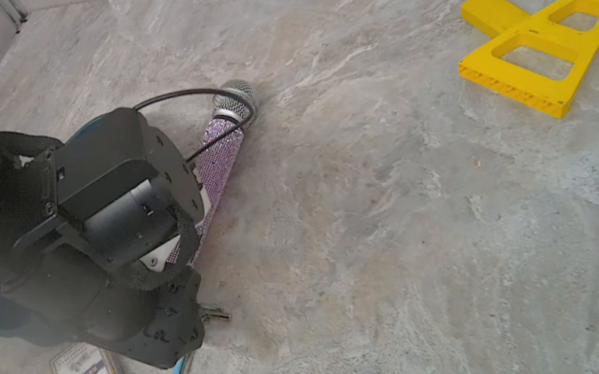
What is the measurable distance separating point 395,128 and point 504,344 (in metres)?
0.20

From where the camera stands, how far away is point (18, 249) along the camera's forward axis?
23.5 cm

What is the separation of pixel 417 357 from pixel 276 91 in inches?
12.03

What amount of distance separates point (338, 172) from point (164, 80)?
0.29 meters

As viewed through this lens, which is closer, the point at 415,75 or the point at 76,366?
the point at 76,366

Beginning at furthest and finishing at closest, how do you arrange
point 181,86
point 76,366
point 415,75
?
1. point 181,86
2. point 415,75
3. point 76,366

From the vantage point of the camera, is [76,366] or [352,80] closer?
[76,366]

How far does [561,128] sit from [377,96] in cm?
15.5

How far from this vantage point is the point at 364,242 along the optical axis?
1.510ft

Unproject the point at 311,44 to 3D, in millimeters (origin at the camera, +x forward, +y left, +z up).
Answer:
(613, -7, 154)

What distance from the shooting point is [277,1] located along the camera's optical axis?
26.68 inches

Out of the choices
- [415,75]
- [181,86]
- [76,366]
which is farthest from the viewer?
[181,86]

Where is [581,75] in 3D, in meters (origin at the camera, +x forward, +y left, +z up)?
(0.480, -0.221, 0.085)

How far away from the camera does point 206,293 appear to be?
46.8cm

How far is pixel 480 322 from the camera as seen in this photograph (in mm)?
405

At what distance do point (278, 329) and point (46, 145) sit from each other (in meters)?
0.25

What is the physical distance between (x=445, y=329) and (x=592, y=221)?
0.422ft

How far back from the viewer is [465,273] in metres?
0.43

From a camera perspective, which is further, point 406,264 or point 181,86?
point 181,86

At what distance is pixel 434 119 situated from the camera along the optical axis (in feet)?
1.67

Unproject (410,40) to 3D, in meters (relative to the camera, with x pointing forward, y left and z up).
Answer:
(0.572, -0.107, 0.142)

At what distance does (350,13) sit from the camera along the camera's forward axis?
0.62 metres

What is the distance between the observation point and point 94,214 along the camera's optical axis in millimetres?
255
